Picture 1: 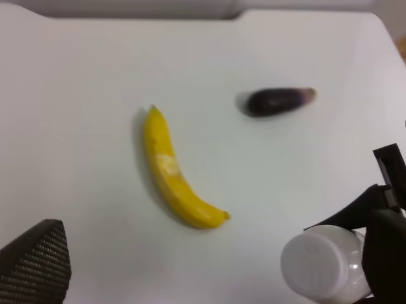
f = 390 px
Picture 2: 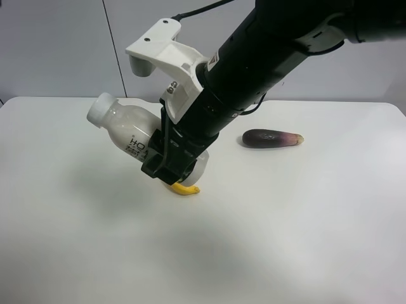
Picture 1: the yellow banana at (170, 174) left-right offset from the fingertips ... left 1.7 inches
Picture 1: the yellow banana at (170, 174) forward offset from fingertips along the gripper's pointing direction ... 13.4 inches
